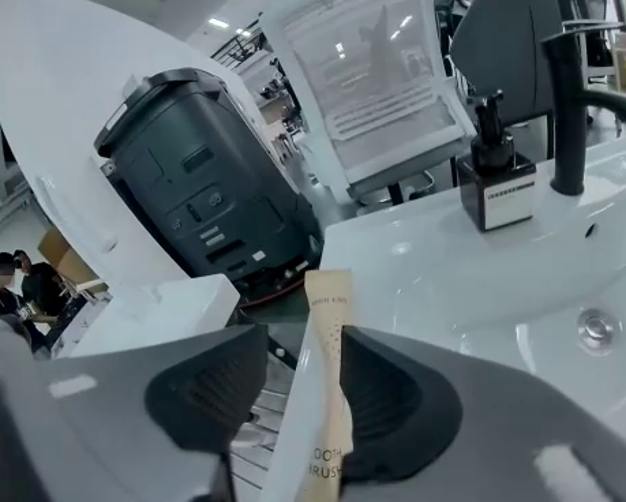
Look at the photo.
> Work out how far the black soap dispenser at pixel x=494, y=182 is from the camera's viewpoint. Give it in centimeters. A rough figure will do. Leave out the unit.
15
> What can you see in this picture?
There's a toothbrush packet in a gripper, a white sink with a black faucet, a pump bottle, a large dark bin, a chair and some people in the background.
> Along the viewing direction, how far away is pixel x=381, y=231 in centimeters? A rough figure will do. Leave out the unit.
27
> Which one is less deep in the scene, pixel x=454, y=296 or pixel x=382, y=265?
pixel x=454, y=296
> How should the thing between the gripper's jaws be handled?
Hold it gently, since the thin packet could crumple or tear if squeezed too hard.
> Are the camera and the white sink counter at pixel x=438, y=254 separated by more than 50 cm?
No
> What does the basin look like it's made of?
It looks like glossy white ceramic.
